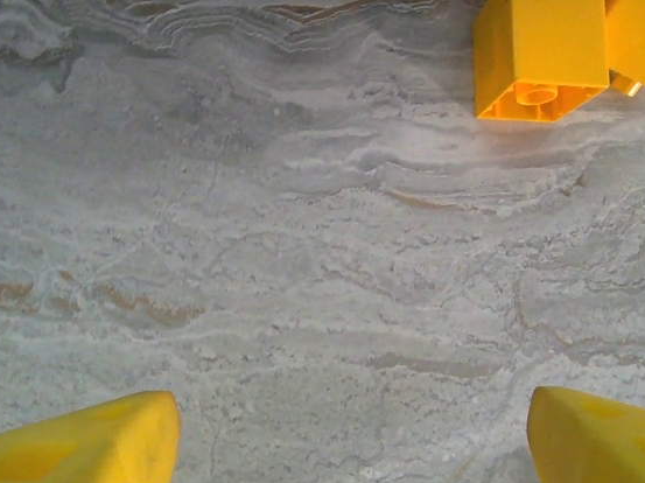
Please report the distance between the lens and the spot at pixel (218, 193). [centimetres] 15.8 cm
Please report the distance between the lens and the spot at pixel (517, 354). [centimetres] 15.9 cm
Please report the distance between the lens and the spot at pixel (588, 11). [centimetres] 14.0 cm
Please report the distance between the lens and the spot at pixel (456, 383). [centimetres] 15.6 cm
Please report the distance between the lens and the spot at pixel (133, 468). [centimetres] 7.7 cm
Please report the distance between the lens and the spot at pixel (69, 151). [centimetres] 15.7 cm
